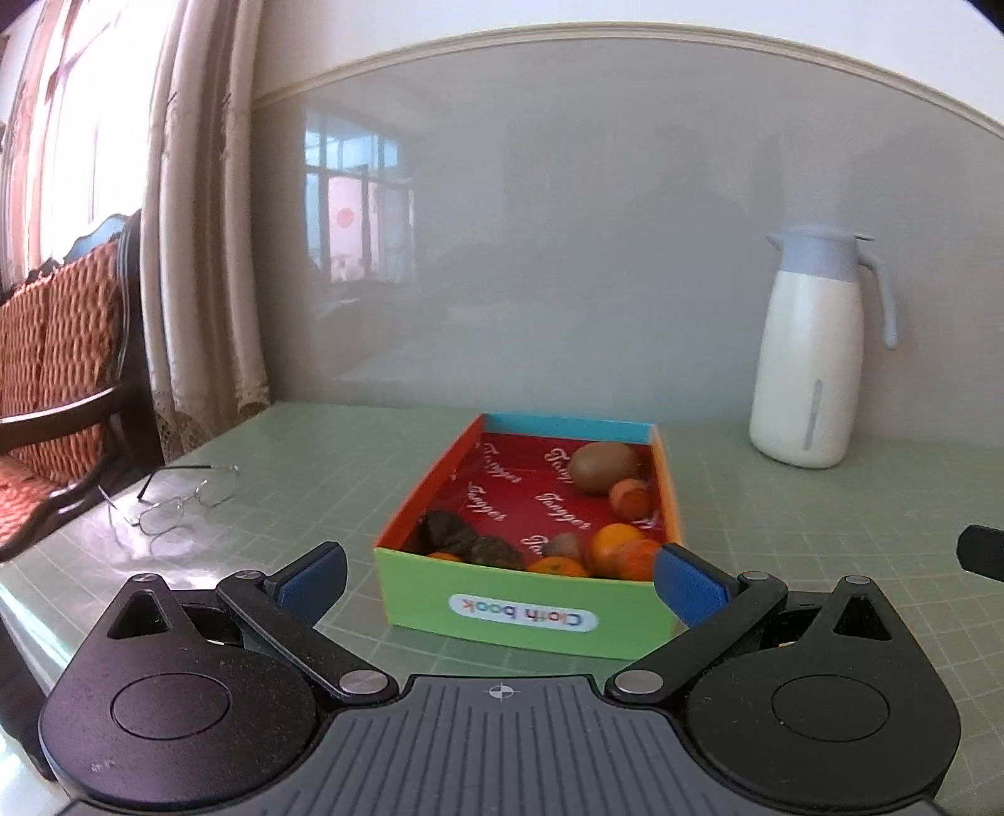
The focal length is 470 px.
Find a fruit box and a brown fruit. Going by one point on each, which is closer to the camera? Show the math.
Fruit box: pixel (503, 474), depth ≈ 45.6 cm
Brown fruit: pixel (597, 466), depth ≈ 40.2 cm
Depths: 40.2 < 45.6
Closer: brown fruit
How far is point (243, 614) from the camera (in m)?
0.076
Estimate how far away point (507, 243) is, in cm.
58.4
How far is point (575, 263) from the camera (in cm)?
57.1
